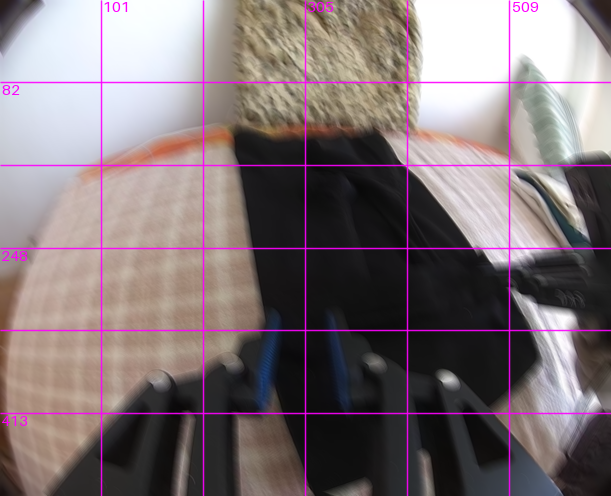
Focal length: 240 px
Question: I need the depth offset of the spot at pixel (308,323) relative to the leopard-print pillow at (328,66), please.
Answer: -19.5 cm

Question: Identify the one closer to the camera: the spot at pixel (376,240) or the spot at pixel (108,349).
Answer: The spot at pixel (108,349)

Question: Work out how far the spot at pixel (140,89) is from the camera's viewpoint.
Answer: 32.3 cm

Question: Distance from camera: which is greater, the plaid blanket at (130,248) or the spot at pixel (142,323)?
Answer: The plaid blanket at (130,248)

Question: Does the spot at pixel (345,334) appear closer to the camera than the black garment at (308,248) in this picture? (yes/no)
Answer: Yes

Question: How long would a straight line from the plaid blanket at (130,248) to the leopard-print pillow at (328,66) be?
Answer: 42.4 cm

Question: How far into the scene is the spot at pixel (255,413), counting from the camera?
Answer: 6.2 cm

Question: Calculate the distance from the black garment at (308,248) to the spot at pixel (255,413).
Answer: 14.8 cm

